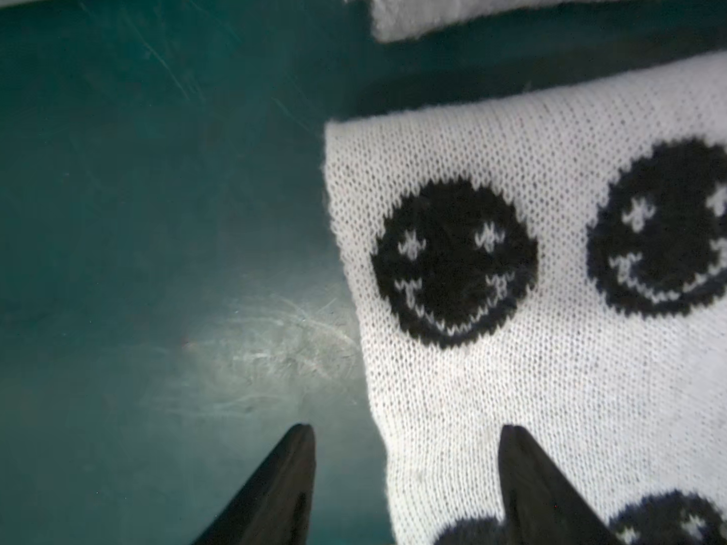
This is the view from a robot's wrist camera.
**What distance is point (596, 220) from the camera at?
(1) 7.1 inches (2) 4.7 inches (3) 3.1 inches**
(2) 4.7 inches

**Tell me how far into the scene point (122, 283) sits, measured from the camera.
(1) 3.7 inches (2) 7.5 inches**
(2) 7.5 inches

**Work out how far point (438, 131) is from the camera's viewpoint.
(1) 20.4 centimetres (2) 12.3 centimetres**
(2) 12.3 centimetres

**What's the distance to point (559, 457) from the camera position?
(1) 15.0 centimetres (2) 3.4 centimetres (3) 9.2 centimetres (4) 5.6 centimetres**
(1) 15.0 centimetres

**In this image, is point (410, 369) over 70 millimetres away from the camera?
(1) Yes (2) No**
(1) Yes

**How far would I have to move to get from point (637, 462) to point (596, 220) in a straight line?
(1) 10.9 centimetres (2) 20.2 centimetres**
(1) 10.9 centimetres

